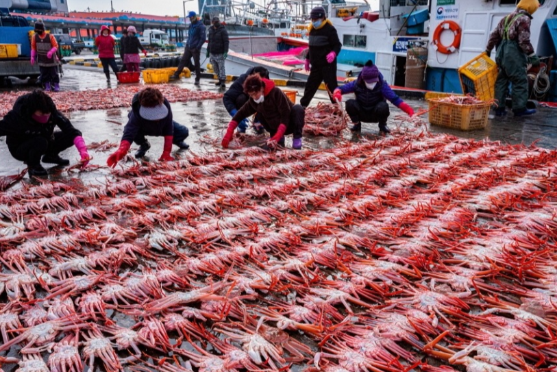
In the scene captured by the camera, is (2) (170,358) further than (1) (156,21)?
No

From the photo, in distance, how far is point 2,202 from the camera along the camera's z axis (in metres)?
3.71

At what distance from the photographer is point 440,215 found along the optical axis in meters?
3.29

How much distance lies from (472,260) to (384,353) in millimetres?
1082

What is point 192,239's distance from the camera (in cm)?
302

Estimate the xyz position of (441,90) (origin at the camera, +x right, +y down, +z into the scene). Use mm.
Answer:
(4025, -2351, 10807)

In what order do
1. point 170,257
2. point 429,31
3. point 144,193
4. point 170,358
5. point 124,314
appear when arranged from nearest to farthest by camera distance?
1. point 170,358
2. point 124,314
3. point 170,257
4. point 144,193
5. point 429,31

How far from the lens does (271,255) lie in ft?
9.27

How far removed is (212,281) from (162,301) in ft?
1.15

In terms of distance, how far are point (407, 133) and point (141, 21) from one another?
1895 inches

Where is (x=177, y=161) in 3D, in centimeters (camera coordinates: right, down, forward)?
(-113, -27, 490)

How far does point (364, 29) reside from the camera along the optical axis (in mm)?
13505

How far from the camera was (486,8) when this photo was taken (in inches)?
373

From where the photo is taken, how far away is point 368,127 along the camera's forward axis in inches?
273

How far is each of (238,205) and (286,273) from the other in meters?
1.20

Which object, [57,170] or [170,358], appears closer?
[170,358]

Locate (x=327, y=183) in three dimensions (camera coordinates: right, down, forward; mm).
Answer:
(457, -26, 4127)

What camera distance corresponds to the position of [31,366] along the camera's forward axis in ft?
5.98

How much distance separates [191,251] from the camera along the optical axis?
9.63ft

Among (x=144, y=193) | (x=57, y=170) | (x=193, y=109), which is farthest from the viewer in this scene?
(x=193, y=109)

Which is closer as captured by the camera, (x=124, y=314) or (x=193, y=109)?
(x=124, y=314)

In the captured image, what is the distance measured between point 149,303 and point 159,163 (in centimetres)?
276

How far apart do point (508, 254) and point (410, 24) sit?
11057 millimetres
